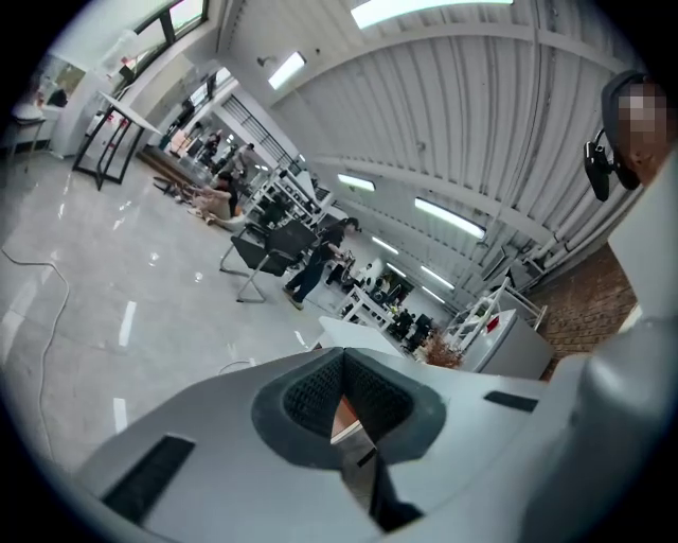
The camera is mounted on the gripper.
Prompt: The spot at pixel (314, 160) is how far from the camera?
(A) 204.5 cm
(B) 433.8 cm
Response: B

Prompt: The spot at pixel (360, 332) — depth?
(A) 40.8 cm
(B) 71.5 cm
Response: B

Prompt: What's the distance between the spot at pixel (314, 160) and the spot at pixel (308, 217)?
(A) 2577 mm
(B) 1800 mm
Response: B

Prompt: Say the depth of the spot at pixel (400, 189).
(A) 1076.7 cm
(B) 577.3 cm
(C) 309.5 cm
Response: C

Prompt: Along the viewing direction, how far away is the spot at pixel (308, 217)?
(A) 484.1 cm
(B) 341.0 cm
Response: A

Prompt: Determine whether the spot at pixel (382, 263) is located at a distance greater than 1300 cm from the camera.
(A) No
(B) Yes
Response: A

